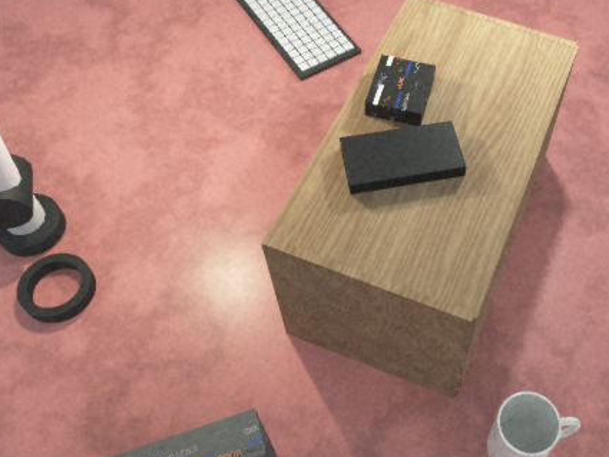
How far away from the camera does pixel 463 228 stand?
2.861 ft

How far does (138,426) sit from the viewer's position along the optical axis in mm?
1071

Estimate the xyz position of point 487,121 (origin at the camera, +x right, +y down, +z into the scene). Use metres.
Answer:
(0.243, -0.143, 0.952)

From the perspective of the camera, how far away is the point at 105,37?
146.3 cm

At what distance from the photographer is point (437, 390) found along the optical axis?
1.04m

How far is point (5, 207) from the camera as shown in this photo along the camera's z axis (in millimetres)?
1122

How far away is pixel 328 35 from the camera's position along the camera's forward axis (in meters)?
1.40

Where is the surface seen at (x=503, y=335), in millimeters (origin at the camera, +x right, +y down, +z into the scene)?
(297, 161, 1078)

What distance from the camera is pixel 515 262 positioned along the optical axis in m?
1.14

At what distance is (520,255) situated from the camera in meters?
1.14

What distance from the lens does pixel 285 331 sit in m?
1.11
